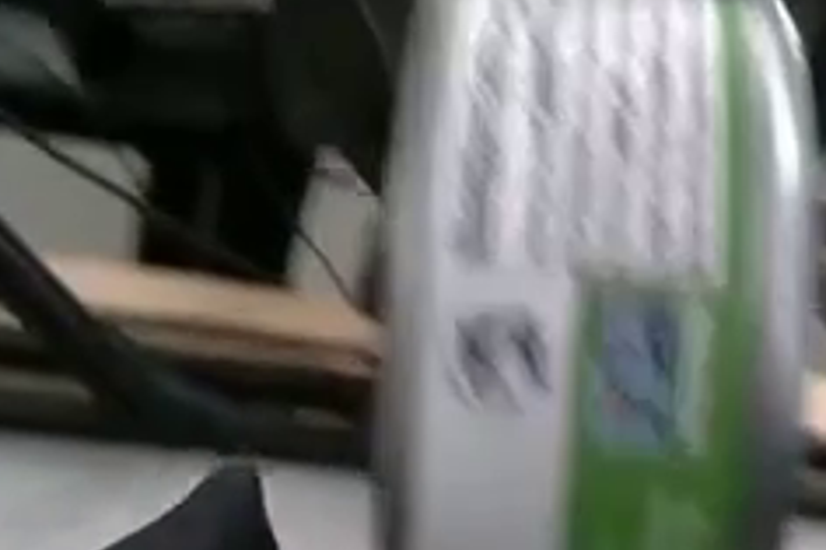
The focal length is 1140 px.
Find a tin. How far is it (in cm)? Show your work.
Location: (589, 341)
Endpoints: (382, 332), (806, 344)
Apparent span = sqrt((806 - 382)**2 + (344 - 332)**2) = 424 px
Real span ~ 3.7 cm
Depth = focal length * real span / apparent span = 1140 * 3.7 / 424 = 9.9 cm
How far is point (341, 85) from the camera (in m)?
0.195
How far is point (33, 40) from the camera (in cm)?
79.1
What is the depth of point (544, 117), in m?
0.103
